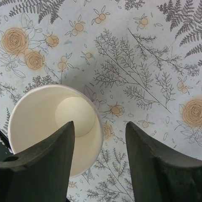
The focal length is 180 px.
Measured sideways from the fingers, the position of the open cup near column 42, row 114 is 68 mm left.
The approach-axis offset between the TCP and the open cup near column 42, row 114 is 47 mm.
